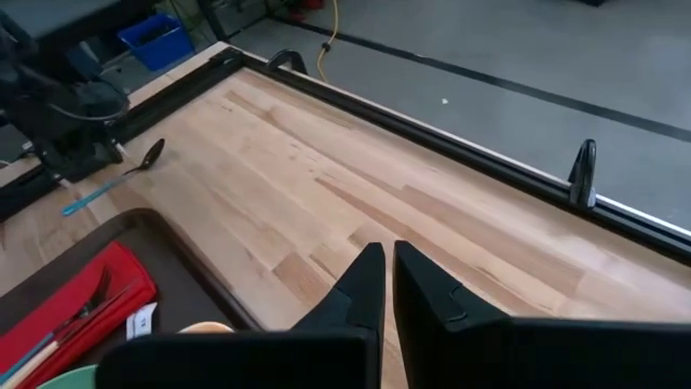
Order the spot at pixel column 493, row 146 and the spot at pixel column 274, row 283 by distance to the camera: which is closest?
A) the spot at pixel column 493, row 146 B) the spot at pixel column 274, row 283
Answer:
B)
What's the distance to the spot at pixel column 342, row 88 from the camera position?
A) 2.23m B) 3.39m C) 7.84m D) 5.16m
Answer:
A)
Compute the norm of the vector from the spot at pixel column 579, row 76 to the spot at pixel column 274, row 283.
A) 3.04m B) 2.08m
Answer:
B)
